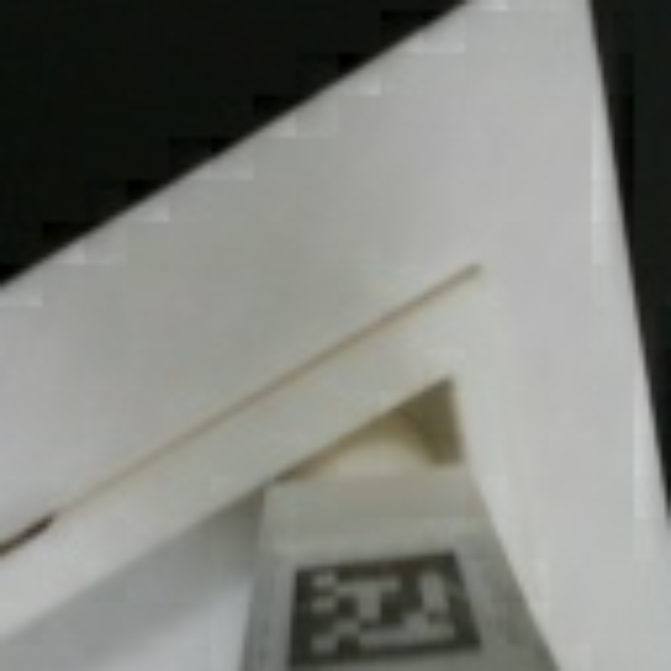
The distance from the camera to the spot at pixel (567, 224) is 12.0 cm.
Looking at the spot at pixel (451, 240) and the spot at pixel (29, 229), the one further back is the spot at pixel (29, 229).
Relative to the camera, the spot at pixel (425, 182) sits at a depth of 12.1 cm.
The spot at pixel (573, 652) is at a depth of 12.6 cm.
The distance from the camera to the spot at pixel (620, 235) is 12.0 cm.
